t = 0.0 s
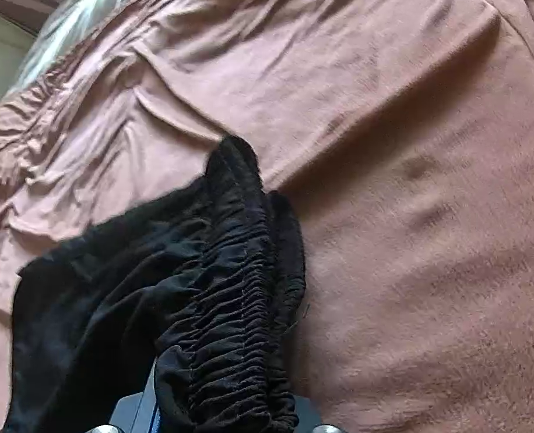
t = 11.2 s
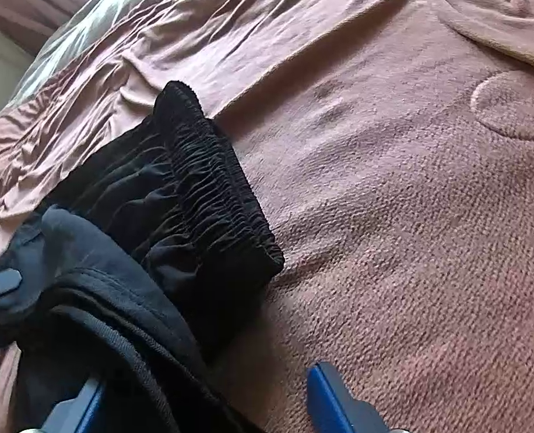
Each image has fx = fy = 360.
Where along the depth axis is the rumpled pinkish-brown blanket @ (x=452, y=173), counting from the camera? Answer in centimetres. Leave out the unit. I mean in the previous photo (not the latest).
16.2

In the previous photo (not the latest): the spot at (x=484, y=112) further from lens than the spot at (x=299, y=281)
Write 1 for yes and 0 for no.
1

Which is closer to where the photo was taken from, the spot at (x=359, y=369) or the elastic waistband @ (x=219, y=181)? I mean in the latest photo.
spot at (x=359, y=369)

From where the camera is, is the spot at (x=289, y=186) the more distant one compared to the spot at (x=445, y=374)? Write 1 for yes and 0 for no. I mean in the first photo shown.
1

